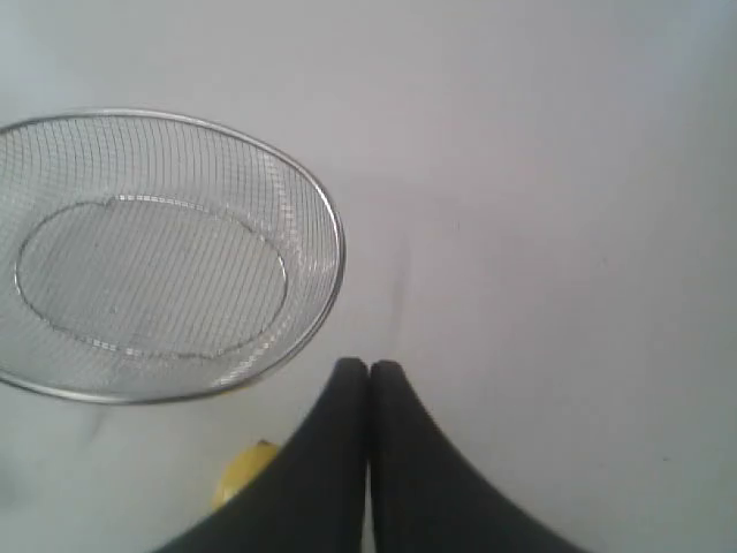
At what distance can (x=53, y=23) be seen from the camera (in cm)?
57.0

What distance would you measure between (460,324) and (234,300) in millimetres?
168

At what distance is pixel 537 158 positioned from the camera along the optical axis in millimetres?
471

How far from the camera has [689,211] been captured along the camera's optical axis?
17.47 inches

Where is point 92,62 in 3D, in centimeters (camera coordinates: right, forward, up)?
(-26.0, 54.3, 18.0)

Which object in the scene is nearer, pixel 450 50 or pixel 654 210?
pixel 654 210

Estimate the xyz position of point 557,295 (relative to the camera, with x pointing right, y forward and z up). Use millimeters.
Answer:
(139, 417, -32)

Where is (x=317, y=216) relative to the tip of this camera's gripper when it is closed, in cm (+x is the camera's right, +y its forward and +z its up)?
(-3.7, 27.9, 5.9)

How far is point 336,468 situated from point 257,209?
385mm

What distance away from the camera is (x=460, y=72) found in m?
0.518

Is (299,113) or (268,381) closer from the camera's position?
(268,381)

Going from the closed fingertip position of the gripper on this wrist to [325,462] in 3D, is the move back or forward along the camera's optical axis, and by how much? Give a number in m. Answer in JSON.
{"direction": "back", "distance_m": 0.041}

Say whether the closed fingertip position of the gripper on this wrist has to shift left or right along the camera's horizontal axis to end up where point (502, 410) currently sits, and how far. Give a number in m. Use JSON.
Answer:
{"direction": "right", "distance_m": 0.089}

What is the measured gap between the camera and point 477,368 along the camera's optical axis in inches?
15.57

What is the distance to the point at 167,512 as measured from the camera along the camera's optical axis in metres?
0.365

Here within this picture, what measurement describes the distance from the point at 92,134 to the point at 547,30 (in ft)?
1.342

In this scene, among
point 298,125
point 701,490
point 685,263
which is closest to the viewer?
point 701,490

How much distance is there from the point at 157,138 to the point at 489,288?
280mm

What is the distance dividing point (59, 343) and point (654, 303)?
1.409ft

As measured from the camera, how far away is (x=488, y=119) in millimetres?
492

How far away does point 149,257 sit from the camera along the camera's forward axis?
0.446 meters

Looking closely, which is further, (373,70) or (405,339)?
(373,70)

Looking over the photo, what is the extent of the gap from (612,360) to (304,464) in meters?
0.365

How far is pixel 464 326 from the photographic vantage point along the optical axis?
1.343 ft

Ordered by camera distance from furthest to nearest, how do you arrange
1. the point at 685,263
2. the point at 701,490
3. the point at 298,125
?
1. the point at 298,125
2. the point at 685,263
3. the point at 701,490

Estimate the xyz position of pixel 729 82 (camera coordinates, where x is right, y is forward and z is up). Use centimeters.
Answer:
(31.5, 49.8, 14.8)

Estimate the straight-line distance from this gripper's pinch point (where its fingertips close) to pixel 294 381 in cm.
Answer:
28.7
